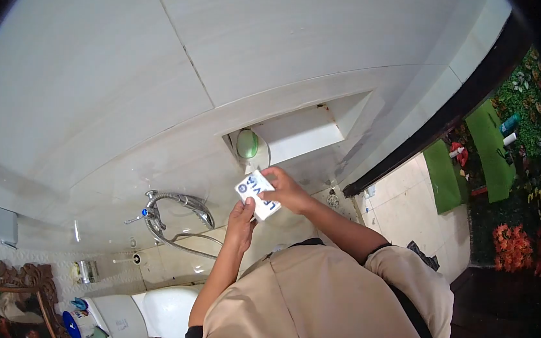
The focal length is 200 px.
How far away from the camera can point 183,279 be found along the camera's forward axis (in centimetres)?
132.5

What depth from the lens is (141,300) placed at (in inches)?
33.46

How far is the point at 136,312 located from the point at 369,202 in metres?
1.808

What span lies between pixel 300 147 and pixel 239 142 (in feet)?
0.560

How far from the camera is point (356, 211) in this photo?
136.3 centimetres

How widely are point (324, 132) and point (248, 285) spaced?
0.452 meters

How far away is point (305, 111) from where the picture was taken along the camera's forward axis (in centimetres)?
57.4

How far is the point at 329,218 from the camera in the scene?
379mm

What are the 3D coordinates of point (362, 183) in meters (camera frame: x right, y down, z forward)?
(0.564, 0.079, 1.116)

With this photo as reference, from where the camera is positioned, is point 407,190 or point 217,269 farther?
point 407,190

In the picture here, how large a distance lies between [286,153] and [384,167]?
0.565 meters

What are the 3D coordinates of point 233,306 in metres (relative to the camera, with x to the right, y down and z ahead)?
(-0.055, 0.211, 0.247)

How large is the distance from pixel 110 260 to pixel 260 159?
147.1 centimetres

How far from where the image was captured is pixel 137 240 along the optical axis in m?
1.343

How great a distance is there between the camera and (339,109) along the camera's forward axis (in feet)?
1.836

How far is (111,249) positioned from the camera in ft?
3.381

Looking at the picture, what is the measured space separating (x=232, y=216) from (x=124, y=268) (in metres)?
1.560

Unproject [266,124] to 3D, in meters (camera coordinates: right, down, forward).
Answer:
(-0.010, -0.132, 0.575)

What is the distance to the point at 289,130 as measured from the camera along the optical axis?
22.53 inches
